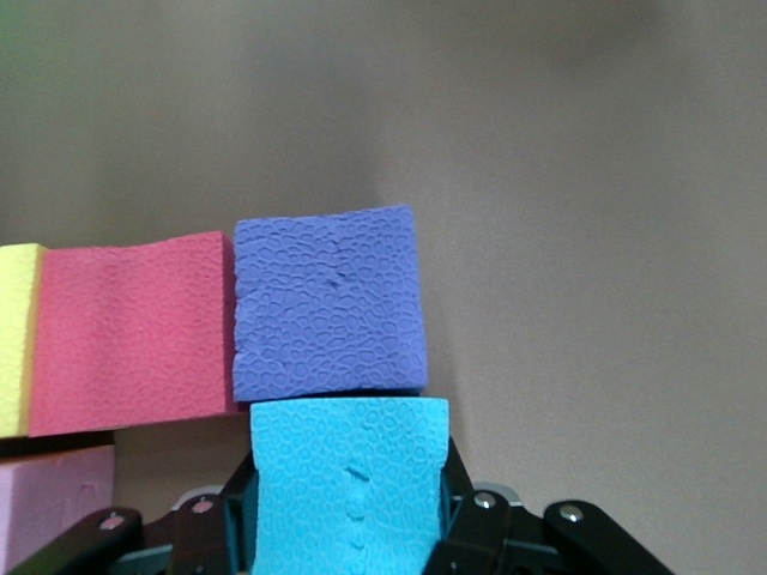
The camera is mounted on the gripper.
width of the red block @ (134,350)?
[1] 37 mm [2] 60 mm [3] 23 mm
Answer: 2
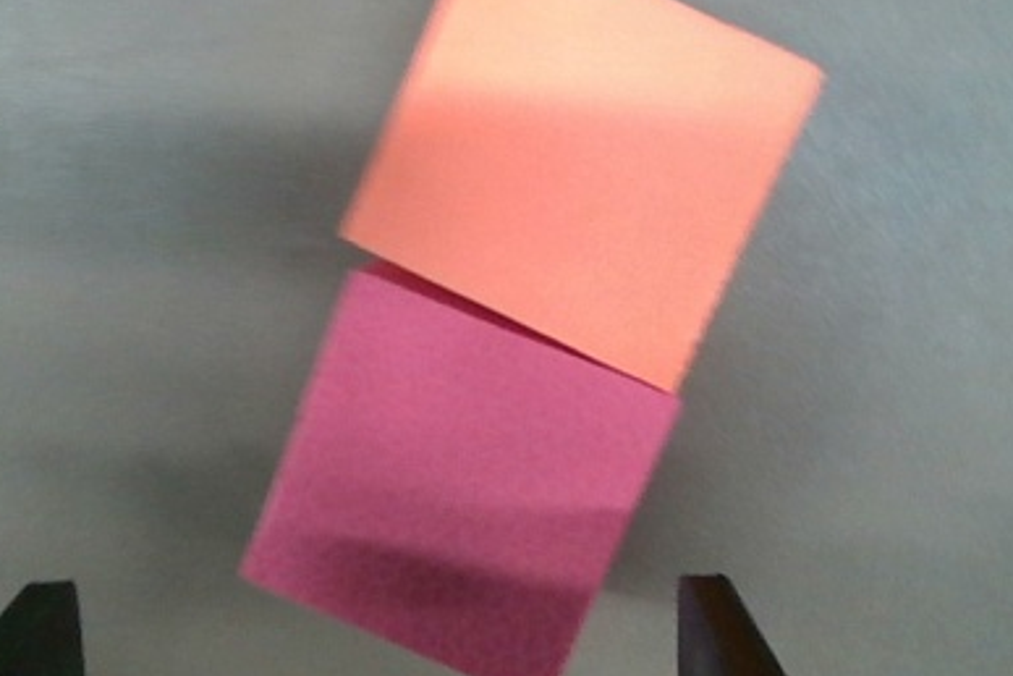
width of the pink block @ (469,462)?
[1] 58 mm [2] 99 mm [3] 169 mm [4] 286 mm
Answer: 1
